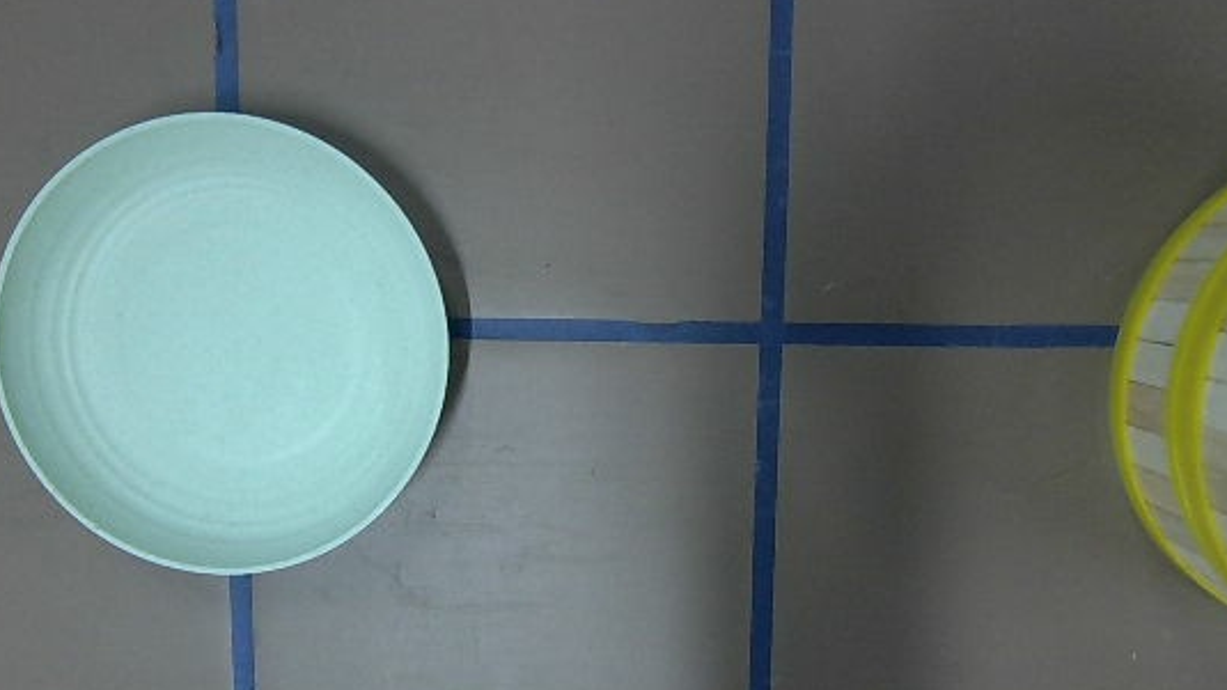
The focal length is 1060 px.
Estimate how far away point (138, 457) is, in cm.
48.2
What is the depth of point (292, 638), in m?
0.496
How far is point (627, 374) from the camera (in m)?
0.477
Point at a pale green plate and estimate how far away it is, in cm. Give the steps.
Position in the image: (221, 331)
Edges: (219, 113), (219, 571)
Span in the image = 571 − 113 = 458 px
True span ≈ 19.8 cm
Distance = focal length × true span / span in the image = 1060 × 19.8 / 458 = 45.8 cm
